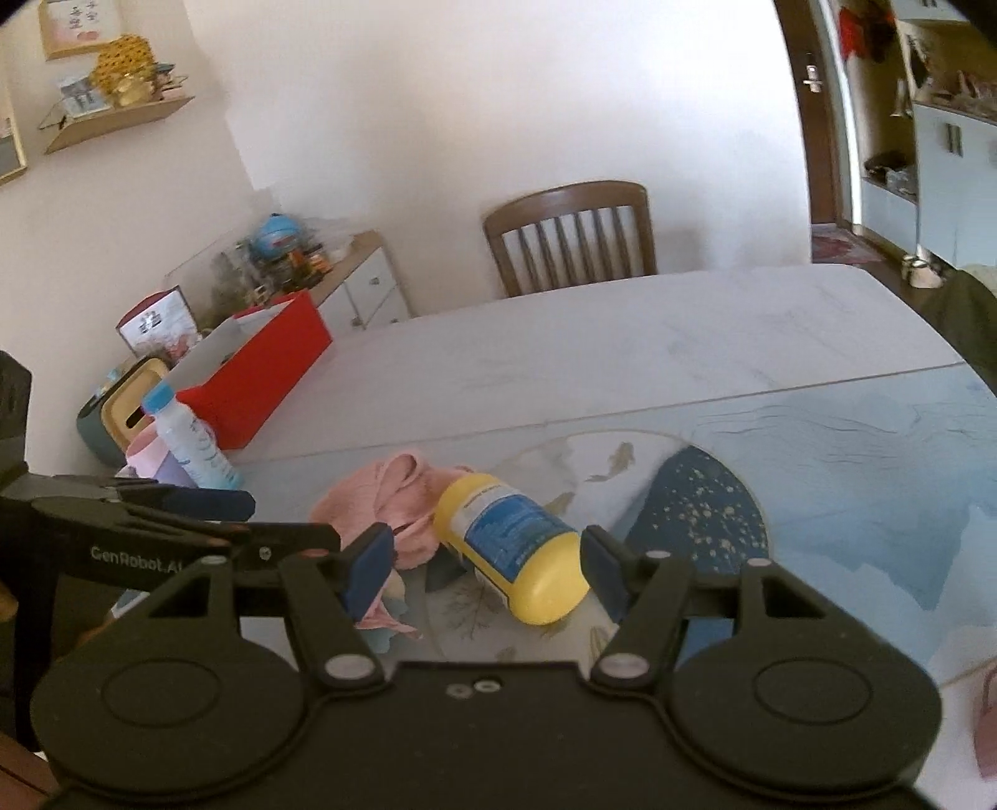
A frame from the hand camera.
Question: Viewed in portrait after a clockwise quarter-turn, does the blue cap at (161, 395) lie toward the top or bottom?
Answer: top

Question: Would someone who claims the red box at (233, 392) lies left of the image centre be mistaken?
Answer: no

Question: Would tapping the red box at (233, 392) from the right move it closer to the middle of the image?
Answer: no

